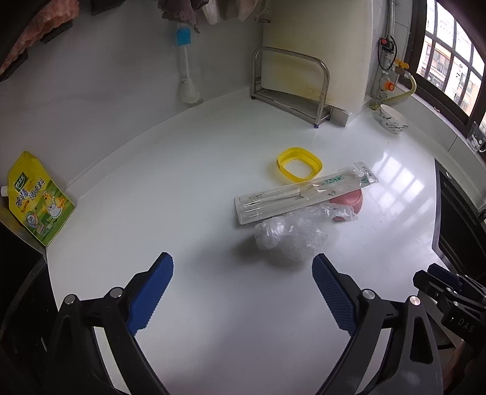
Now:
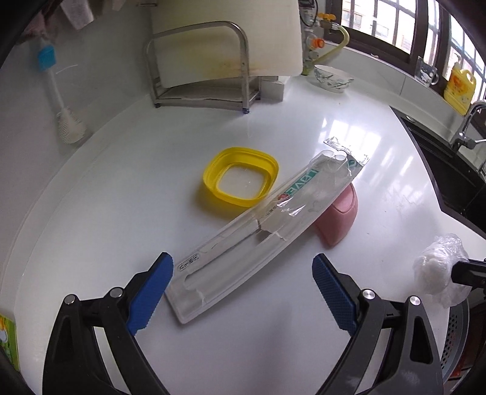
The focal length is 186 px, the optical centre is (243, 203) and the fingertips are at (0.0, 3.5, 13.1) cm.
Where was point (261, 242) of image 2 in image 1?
[298, 199]
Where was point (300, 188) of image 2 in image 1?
[329, 183]
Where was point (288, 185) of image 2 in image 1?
[323, 179]
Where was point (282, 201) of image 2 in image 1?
[316, 185]
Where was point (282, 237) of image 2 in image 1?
[309, 200]
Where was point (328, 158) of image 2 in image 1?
[352, 173]
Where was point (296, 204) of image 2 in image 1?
[322, 188]
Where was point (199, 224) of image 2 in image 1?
[267, 182]
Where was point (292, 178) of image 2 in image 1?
[326, 176]
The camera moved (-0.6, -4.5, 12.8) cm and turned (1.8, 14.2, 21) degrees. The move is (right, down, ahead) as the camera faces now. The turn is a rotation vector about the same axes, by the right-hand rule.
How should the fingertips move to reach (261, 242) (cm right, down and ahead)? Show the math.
In image 1: (298, 199)
Lens distortion: small
With the camera's turn undone = (298, 199) rotated by (-1.8, -14.2, -21) degrees = (248, 194)
Parallax in y = 194 - 242 = -48 px
Pixels from centre = 194 - 203 = -9 px
Depth = (focal length * move down - pixels from centre * move ahead) / parallax = (186 * (-4.5) - (-9) * 12.8) / (-48) = (-837 - (-115.2)) / (-48) = -721.8 / (-48) = 15.0 cm
Right of the camera = (x - centre x) * depth / focal length = (261 - 243) * 15.0 / 186 = 1.5 cm
Down from the camera = (y - centre y) * depth / focal length = (242 - 203) * 15.0 / 186 = 3.1 cm
Offset = (right, down, depth) - fingertips = (1.5, 3.1, 15.0) - (0.0, 3.5, 13.1) = (1.5, -0.4, 1.9) cm
Would the fingertips close on that exact spot? no
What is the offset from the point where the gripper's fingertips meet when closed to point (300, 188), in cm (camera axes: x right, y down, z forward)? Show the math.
In image 1: (329, 183)
Lens distortion: too large to triangulate
Estimated depth ~ 16.8 cm
Right of the camera ~ 5.4 cm
Down from the camera ~ -1.5 cm
Offset = (right, down, depth) - fingertips = (5.4, -1.5, 16.8) - (0.0, 3.5, 13.1) = (5.4, -5.0, 3.7) cm
Would the fingertips close on that exact spot? no
